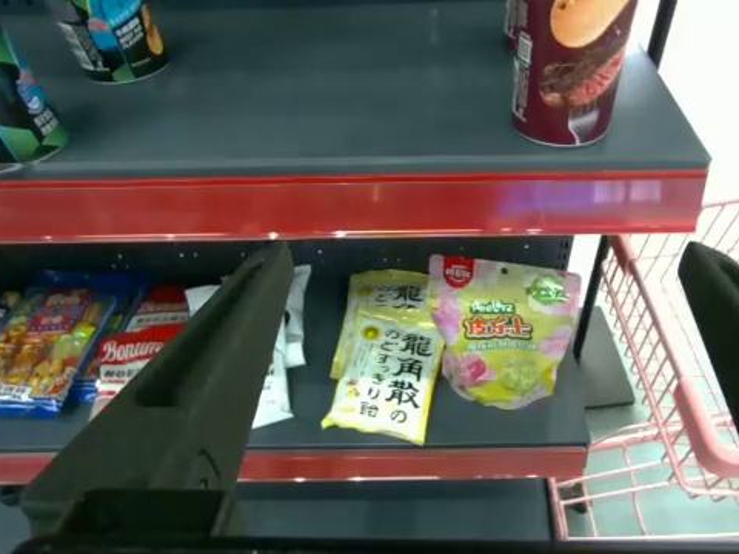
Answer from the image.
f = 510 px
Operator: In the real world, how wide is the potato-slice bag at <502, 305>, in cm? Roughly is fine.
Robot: 15 centimetres
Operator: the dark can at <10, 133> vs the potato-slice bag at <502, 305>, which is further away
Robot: the potato-slice bag
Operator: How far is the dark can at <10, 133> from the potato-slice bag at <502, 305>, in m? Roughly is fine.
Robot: 0.44 metres
